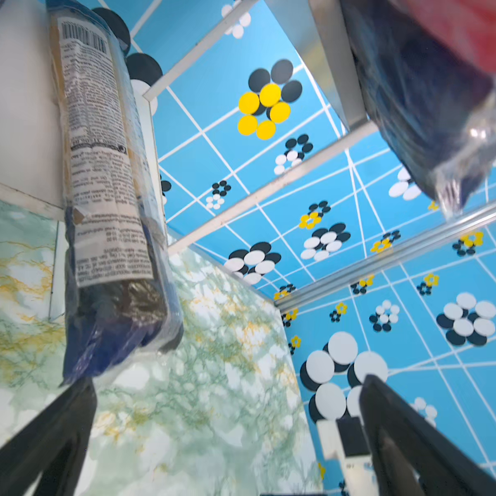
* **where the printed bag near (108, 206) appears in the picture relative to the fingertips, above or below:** above
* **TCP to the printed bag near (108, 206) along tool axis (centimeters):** 8.4
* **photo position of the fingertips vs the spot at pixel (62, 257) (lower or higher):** lower
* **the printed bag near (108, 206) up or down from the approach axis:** up
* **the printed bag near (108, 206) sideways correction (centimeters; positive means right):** -6.4
